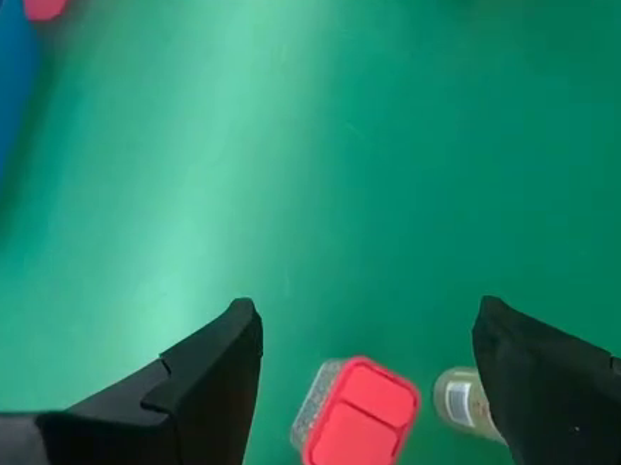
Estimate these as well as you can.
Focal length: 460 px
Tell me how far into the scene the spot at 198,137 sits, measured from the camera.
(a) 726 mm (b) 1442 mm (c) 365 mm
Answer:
c
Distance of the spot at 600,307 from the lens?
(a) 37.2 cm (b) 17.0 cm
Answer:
a
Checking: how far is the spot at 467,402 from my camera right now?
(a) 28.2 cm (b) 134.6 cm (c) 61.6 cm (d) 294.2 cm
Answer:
a
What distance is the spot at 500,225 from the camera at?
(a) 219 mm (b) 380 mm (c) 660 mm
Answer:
b
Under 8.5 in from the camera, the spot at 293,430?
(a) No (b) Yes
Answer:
a
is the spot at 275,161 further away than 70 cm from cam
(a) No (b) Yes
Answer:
a
